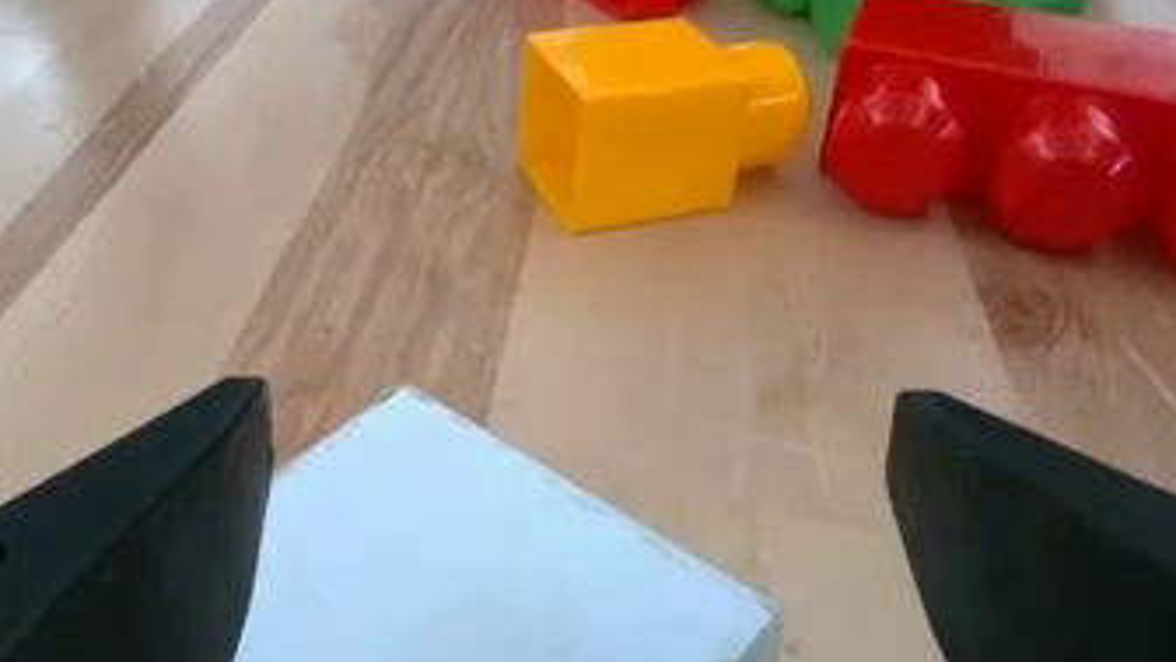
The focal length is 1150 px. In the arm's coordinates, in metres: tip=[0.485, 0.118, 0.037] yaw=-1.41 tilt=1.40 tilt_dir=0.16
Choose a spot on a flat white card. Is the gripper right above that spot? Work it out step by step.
Flat white card: at (449, 649)
Spot straight below the gripper: (574, 649)
Error right in the image ≈ -0.013 m
Error up in the image ≈ -0.001 m
Image right, in the arm's axes = (cos(yaw), sin(yaw)) = (cos(-1.41), sin(-1.41)) = (0.160, -0.987)
Image up, in the arm's axes = (-sin(yaw), cos(yaw)) = (0.987, 0.160)
Move = error right × image right + error up × image up = -0.013 × (0.160, -0.987) + (-0.001) × (0.987, 0.160) = (-0.003, 0.013) m
Target = tip + move = (0.485, 0.118) + (-0.003, 0.013) = (0.482, 0.131) m
Distance to move = √((-0.003)² + 0.013²) = 0.013 m
Lined up (within 0.02 m)? 0.013 < 0.02, so yes
